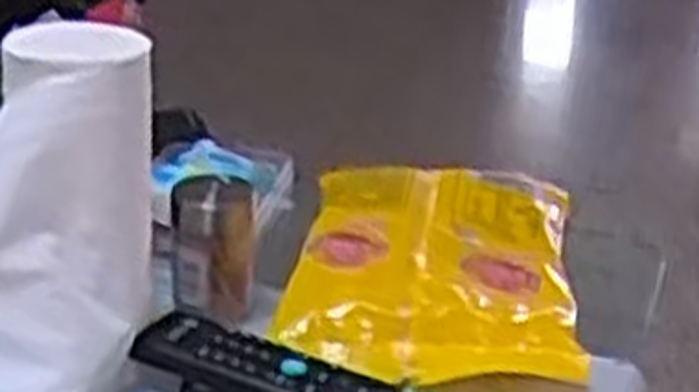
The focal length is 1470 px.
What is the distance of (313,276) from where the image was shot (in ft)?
2.668

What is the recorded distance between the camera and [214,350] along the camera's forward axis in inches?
29.60

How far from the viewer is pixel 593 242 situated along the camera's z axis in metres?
2.018

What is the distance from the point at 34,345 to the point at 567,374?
0.264 meters

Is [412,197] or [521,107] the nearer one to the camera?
[412,197]

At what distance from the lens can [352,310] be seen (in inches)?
31.20

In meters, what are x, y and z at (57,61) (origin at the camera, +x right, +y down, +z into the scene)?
(-0.134, -0.062, 0.700)

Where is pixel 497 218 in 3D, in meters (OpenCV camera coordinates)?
(0.088, 0.013, 0.872)

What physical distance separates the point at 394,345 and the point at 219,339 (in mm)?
92

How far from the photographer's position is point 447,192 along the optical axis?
0.877 metres

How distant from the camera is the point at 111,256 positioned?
72.8 centimetres

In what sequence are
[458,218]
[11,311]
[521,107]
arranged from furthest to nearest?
[521,107] > [458,218] > [11,311]

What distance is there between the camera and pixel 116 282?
2.402ft

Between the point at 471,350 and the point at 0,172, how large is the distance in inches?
10.03

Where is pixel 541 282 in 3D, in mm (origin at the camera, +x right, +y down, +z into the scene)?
(110, 50, 840)

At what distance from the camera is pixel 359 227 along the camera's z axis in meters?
0.848

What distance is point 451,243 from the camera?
0.840m

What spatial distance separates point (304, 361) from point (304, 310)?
5.9cm

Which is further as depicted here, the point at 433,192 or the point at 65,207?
the point at 433,192

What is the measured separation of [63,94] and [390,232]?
0.222 meters

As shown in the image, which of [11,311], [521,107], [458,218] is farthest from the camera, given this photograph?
[521,107]

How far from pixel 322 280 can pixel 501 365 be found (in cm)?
11.6

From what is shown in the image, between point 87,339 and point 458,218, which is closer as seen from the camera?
point 87,339
